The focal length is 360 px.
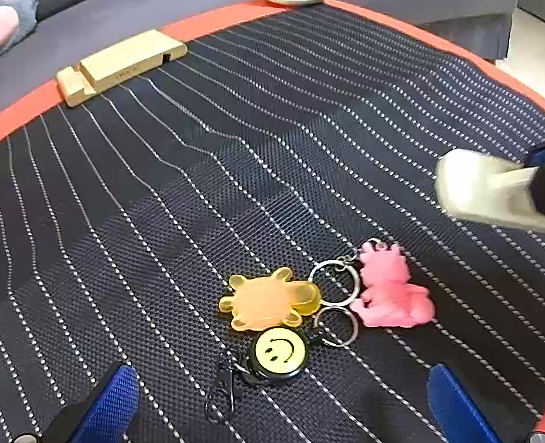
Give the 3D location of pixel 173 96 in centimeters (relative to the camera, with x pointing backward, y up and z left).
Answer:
(-28.3, 10.6, 8.2)

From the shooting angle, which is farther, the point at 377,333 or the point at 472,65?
the point at 472,65

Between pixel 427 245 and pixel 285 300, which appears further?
pixel 427 245

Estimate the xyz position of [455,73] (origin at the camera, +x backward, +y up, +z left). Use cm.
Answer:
(-30.4, 15.2, -17.7)

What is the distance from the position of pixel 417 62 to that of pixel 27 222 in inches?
14.16

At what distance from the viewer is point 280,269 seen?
0.525 ft

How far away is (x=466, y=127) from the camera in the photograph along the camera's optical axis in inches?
9.77

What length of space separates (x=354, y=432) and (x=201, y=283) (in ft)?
0.321

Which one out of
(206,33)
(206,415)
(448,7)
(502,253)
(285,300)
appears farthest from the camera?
(448,7)

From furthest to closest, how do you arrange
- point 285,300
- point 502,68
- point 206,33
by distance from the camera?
point 502,68, point 206,33, point 285,300

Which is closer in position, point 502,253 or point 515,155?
point 502,253

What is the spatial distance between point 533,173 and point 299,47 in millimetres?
299

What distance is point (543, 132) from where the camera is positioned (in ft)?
0.835

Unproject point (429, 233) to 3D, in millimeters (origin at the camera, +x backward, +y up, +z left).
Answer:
(-186, -5, -86)

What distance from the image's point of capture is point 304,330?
154 mm

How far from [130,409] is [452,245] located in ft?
0.570

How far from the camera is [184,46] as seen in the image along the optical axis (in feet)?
1.081

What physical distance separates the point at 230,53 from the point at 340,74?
113mm

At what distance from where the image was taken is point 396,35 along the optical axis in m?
0.365

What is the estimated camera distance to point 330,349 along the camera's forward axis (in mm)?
148

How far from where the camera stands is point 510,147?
0.776ft

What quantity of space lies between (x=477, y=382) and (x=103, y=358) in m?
0.173

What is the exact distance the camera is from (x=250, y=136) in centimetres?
23.4
